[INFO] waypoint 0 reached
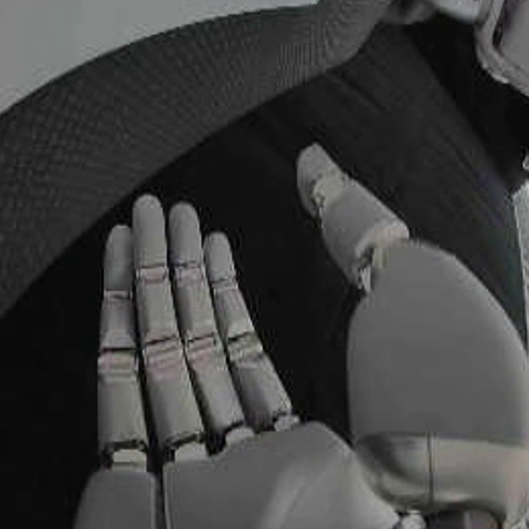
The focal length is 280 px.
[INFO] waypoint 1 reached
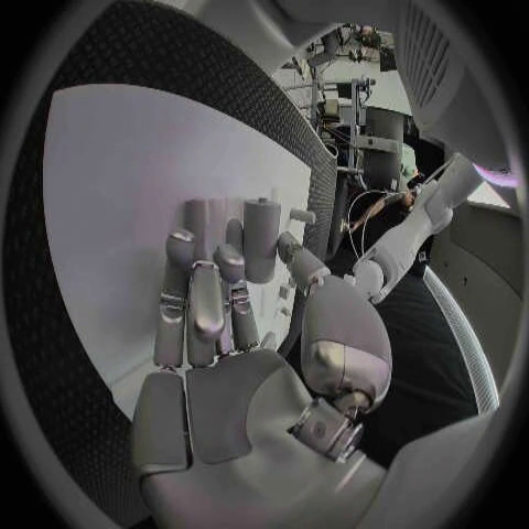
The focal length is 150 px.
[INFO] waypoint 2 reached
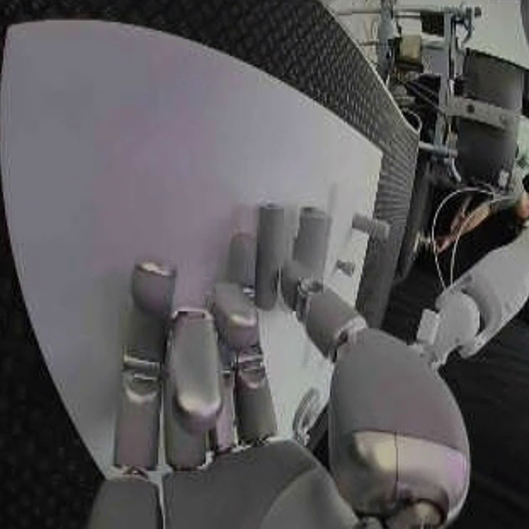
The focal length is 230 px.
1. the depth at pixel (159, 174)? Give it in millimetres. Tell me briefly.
I'd estimate 98 mm.
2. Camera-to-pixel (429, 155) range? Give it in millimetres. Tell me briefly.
1018 mm.
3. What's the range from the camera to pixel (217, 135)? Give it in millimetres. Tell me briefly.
It's roughly 115 mm from the lens.
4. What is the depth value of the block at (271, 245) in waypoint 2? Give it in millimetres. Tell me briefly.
Its depth is about 139 mm.
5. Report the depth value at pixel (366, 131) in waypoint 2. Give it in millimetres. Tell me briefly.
Roughly 256 mm.
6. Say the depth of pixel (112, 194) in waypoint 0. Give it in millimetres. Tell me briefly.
Somewhere near 248 mm.
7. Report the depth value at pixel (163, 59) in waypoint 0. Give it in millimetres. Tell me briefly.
Looks like 186 mm.
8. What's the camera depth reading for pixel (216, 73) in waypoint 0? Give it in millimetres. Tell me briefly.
About 259 mm from the camera.
